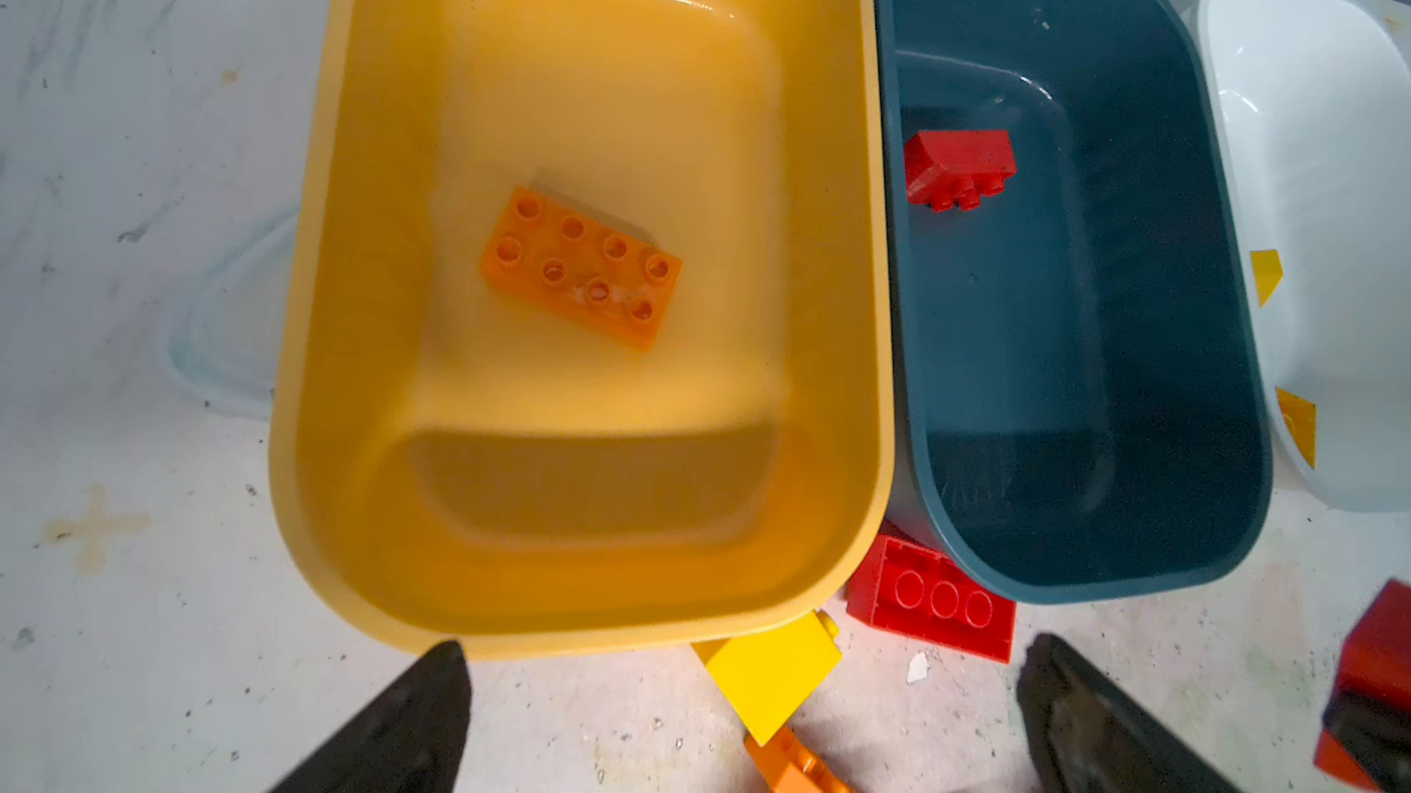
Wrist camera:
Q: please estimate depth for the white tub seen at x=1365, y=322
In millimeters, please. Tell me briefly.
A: Approximately 299 millimetres.
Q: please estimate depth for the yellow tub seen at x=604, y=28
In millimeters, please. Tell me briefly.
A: Approximately 240 millimetres.
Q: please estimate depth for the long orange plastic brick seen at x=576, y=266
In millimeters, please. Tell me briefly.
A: Approximately 201 millimetres.
